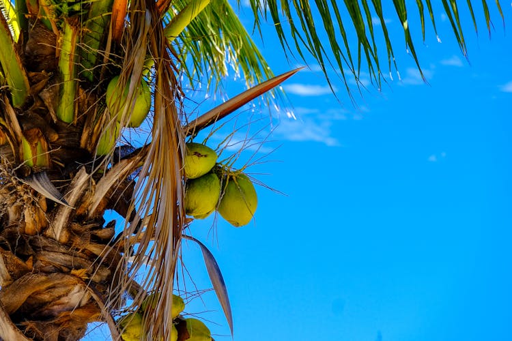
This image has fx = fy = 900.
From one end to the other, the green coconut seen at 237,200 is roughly 24 cm.
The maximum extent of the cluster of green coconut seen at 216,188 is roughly 41 cm.
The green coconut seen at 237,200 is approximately 17 cm in width.
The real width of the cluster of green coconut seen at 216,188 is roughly 28 cm.
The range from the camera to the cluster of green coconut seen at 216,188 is 401 cm.
